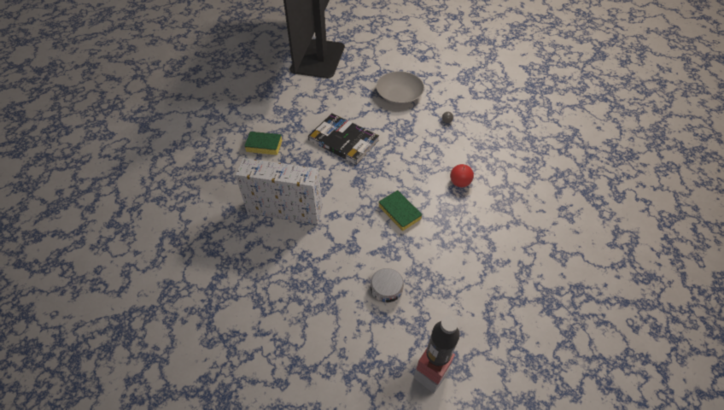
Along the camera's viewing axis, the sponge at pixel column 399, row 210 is 4.5 ft out.
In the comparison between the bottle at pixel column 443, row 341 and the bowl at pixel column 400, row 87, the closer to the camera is the bottle.
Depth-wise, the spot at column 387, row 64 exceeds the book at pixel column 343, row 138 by 0.9 ft.
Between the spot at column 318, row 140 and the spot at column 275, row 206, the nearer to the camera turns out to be the spot at column 275, row 206.
